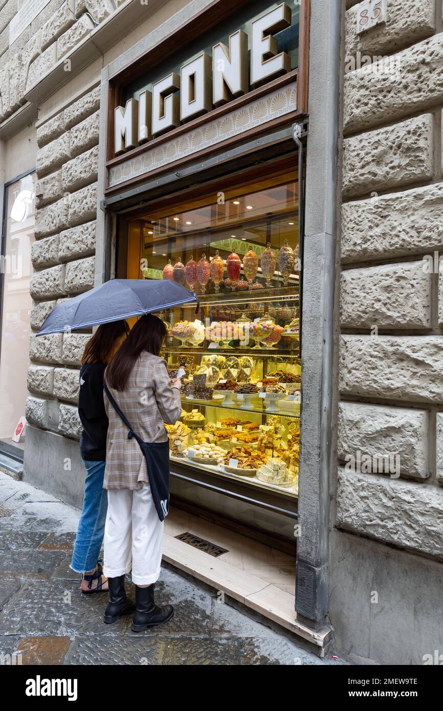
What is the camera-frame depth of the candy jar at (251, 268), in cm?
488.7
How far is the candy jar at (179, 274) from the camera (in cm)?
549.6
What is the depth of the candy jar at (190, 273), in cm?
540.4
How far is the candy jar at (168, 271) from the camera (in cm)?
553.9
